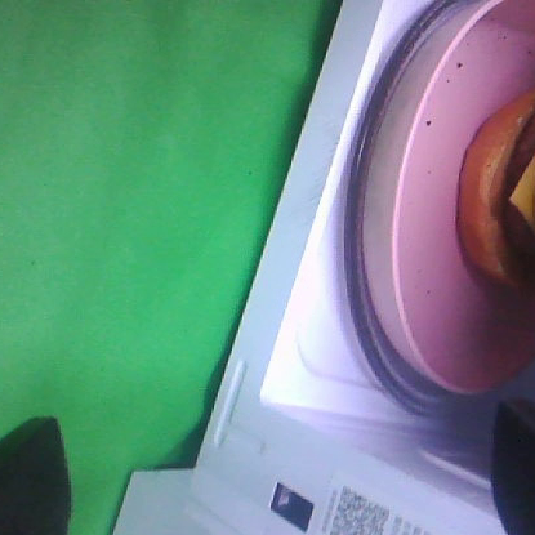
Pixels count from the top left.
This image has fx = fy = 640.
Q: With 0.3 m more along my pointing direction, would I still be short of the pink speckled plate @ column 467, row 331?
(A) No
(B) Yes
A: (A) No
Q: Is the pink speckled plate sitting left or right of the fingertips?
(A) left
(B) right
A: (B) right
